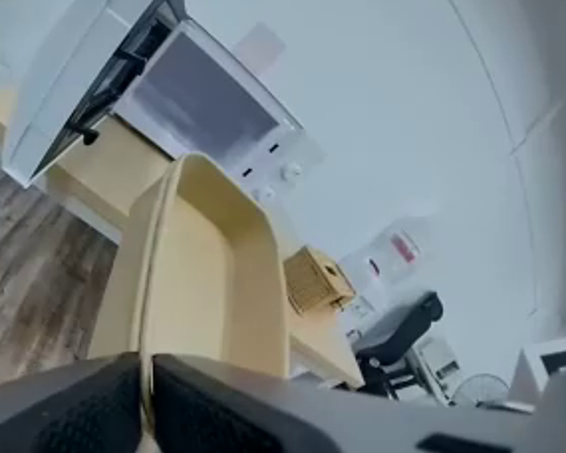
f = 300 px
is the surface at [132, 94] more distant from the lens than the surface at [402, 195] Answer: no
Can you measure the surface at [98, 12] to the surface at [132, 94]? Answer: about 16.9in
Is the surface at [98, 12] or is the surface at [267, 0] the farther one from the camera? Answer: the surface at [267, 0]
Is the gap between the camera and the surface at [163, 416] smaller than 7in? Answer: yes
